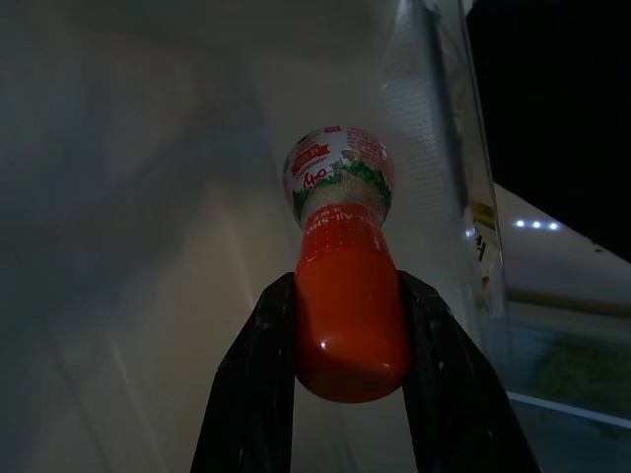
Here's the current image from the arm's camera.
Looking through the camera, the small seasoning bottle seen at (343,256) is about 93mm away.
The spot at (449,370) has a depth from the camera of 71mm.
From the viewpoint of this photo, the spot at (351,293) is 86mm away.
